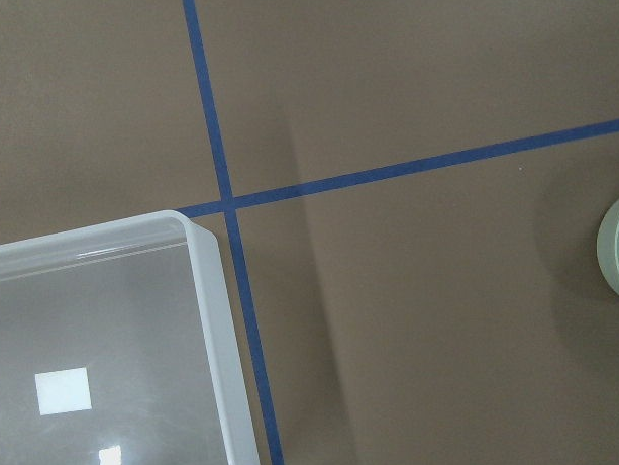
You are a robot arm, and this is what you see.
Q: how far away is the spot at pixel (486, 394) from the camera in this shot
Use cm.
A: 38.2
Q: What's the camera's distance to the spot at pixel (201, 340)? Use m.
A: 0.393
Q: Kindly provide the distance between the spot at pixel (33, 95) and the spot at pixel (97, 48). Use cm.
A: 6.9
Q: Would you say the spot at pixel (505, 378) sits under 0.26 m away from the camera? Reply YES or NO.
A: NO
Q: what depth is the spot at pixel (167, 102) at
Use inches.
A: 15.7
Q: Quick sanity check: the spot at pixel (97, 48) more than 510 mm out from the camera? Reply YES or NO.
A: NO
